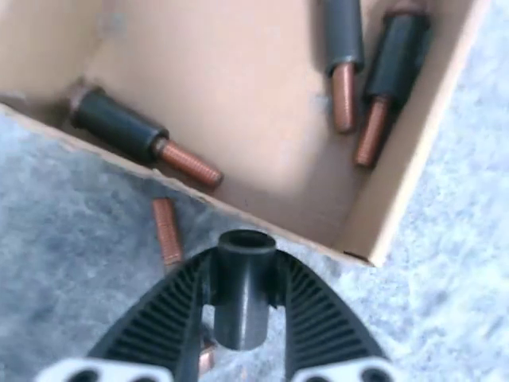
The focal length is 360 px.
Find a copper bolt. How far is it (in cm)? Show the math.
Position in the image: (367, 154)
Endpoints: (362, 165), (384, 97)
Span in the image = √((384 - 362)² + (165 - 97)²) = 71 px
Actual span ≈ 3.2 cm
Distance = focal length · actual span / span in the image = 360 · 3.2 / 71 = 16.2 cm
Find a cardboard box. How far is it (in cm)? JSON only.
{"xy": [227, 72], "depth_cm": 18.8}
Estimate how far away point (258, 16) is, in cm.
19.2
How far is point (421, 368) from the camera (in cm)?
16.1
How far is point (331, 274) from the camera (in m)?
0.169
